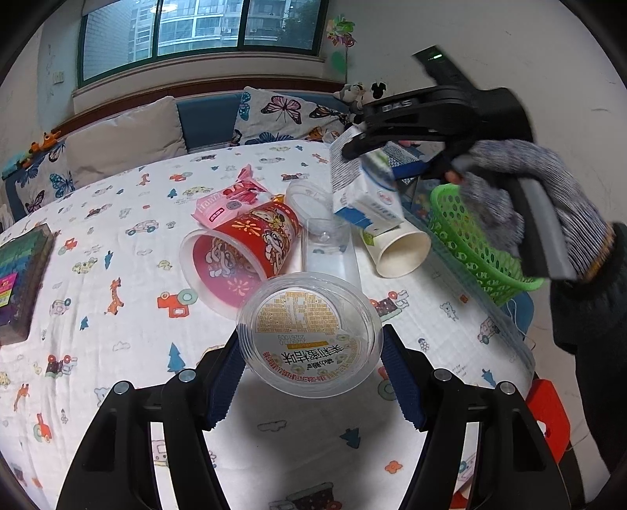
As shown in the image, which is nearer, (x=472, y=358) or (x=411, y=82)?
(x=472, y=358)

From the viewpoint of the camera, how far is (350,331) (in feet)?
0.40

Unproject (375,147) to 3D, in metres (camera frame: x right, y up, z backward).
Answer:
(0.056, 0.106, -0.192)

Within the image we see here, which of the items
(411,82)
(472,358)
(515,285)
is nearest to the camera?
(472,358)

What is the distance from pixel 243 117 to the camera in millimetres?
970

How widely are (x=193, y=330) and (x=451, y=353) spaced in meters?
0.26

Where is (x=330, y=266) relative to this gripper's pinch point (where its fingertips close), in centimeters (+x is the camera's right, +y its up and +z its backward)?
(2.0, 3.6, -14.6)

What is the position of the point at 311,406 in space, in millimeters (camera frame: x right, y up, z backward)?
(-1, -111, -170)

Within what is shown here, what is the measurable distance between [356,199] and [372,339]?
0.422ft

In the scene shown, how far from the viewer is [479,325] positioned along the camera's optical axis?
0.801 ft

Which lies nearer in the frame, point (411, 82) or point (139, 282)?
point (139, 282)

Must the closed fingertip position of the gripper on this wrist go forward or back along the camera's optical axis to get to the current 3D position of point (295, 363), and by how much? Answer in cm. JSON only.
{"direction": "back", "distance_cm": 2.6}

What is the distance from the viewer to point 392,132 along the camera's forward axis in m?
0.17

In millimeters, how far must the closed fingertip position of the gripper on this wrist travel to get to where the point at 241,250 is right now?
75

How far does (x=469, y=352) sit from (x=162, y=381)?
0.31m

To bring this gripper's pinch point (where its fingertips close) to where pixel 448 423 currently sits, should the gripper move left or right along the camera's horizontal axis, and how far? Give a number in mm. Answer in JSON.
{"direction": "right", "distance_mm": 39}

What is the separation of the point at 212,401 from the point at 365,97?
1489mm

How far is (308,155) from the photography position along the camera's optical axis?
1.652 feet

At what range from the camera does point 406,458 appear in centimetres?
14.2

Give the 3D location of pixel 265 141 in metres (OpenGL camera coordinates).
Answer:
(-0.224, 0.599, -1.031)

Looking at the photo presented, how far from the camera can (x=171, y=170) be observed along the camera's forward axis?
0.40 m

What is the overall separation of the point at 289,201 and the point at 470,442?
1.122ft

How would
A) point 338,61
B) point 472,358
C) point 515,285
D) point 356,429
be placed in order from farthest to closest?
point 338,61
point 515,285
point 472,358
point 356,429

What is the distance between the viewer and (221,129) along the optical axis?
3.298 feet

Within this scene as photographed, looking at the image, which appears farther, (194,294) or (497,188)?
(194,294)

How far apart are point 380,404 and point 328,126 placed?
129.1 centimetres

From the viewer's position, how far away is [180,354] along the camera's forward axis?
181 mm
